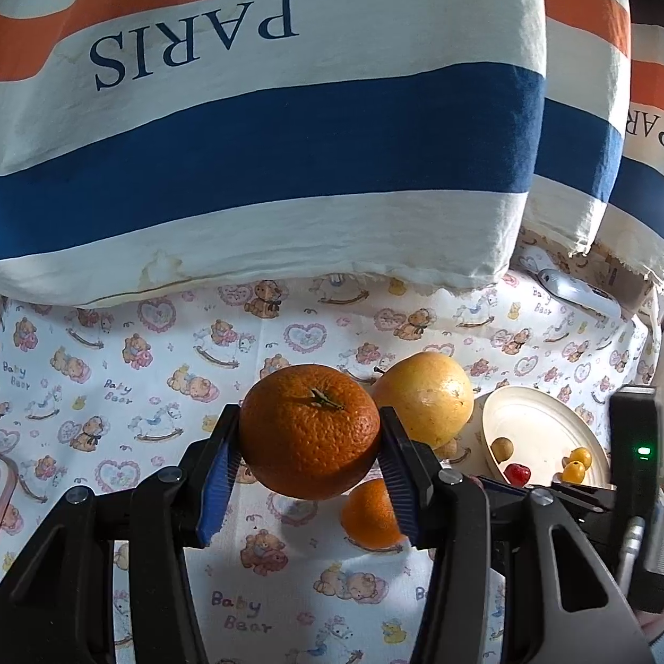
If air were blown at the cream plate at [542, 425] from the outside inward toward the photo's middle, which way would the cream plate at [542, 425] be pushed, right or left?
Left
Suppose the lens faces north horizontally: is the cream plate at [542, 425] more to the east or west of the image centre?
East
